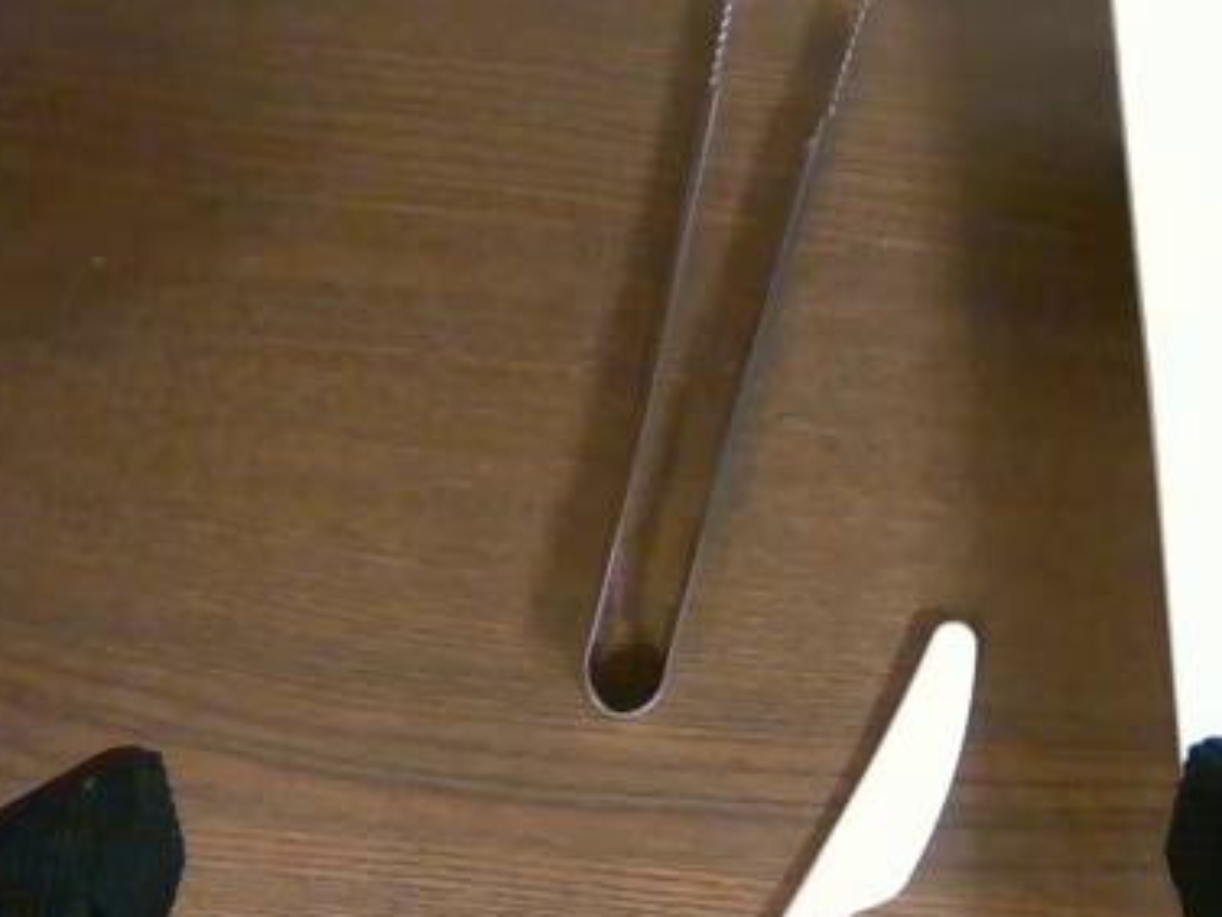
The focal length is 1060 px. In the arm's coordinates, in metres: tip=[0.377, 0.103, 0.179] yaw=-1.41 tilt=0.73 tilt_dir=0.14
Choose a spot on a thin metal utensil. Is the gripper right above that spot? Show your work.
Thin metal utensil: at (625, 651)
Spot straight below the gripper: (660, 752)
Gap right in the image ≈ -0.010 m
Gap up in the image ≈ 0.026 m
Image right, in the arm's axes = (cos(yaw), sin(yaw)) = (cos(-1.41), sin(-1.41)) = (0.160, -0.987)
Image up, in the arm's axes = (-sin(yaw), cos(yaw)) = (0.987, 0.160)
Move = gap right × image right + gap up × image up = -0.010 × (0.160, -0.987) + 0.026 × (0.987, 0.160) = (0.024, 0.014) m
New position = tip + move = (0.377, 0.103) + (0.024, 0.014) = (0.401, 0.117) m
Distance to move = √(0.024² + 0.014²) = 0.028 m
Lined up (within 0.02 m)? 0.028 ≥ 0.02, so no
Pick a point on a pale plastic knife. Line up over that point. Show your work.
Pale plastic knife: at (869, 853)
Spot straight below the gripper: (660, 752)
Gap right in the image ≈ 0.054 m
Gap up in the image ≈ -0.024 m
Image right, in the arm's axes = (cos(yaw), sin(yaw)) = (cos(-1.41), sin(-1.41)) = (0.160, -0.987)
Image up, in the arm's axes = (-sin(yaw), cos(yaw)) = (0.987, 0.160)
Move = gap right × image right + gap up × image up = 0.054 × (0.160, -0.987) + (-0.024) × (0.987, 0.160) = (-0.015, -0.057) m
New position = tip + move = (0.377, 0.103) + (-0.015, -0.057) = (0.362, 0.046) m
Distance to move = √((-0.015)² + (-0.057)²) = 0.059 m
Lined up before the move (within 0.02 m)? 0.059 ≥ 0.02, so no
